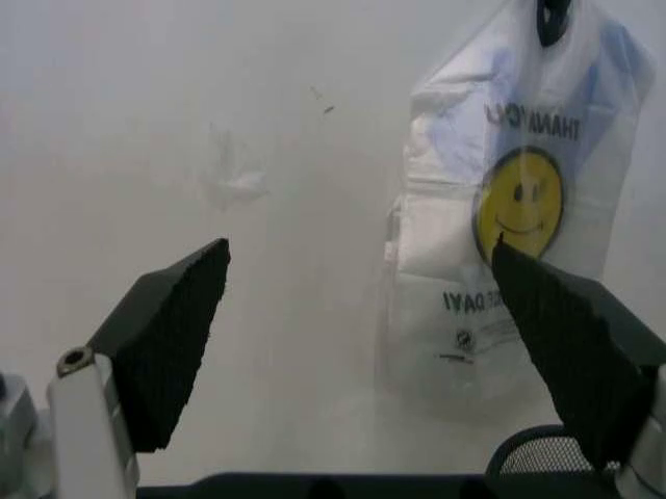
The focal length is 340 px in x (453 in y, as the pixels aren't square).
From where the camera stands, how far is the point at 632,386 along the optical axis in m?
0.069

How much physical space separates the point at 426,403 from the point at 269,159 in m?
0.333

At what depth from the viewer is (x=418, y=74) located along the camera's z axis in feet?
1.267

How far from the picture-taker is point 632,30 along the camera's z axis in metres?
0.404

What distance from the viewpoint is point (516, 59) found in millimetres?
368

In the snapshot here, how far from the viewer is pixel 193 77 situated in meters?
0.360

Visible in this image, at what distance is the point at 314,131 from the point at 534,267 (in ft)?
1.039

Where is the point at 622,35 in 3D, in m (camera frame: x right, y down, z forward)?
(0.343, -0.191, 0.397)

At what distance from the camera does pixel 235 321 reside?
0.424m

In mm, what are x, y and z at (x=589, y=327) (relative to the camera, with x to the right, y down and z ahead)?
(61, 14, 80)

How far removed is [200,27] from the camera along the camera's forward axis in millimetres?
350

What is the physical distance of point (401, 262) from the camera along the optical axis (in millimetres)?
397

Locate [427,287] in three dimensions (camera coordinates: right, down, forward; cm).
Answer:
(10.9, 3.2, 38.9)

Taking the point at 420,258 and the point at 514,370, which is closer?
the point at 420,258

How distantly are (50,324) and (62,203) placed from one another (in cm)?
11.7

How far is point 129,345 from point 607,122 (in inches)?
20.82

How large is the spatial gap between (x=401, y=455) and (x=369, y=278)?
8.59 inches

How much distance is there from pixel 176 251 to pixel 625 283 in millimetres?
613

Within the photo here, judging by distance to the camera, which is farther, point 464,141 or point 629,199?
point 629,199

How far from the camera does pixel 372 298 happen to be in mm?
437
